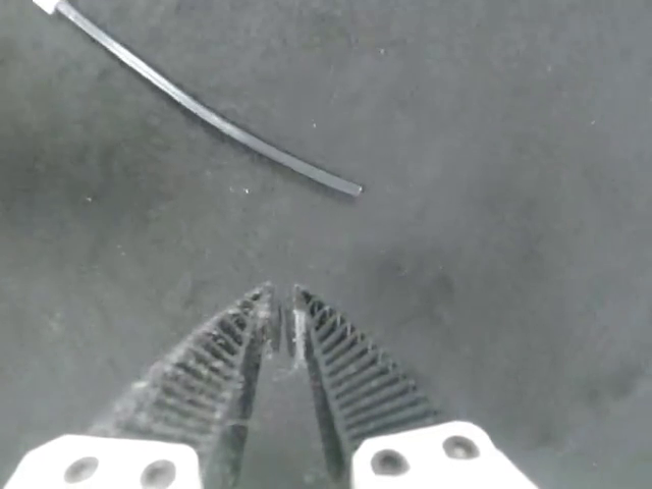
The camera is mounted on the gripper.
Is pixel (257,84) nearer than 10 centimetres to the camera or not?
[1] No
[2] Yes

1

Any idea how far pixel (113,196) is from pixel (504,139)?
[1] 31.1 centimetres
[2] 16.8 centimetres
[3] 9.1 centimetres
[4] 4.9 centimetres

2

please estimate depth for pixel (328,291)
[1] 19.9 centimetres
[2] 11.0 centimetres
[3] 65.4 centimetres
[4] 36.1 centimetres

1

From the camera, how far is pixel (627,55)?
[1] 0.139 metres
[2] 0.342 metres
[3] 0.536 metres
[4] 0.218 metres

4

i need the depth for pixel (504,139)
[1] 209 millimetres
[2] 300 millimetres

1

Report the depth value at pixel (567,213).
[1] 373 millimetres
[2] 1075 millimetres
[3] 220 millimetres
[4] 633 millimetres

3

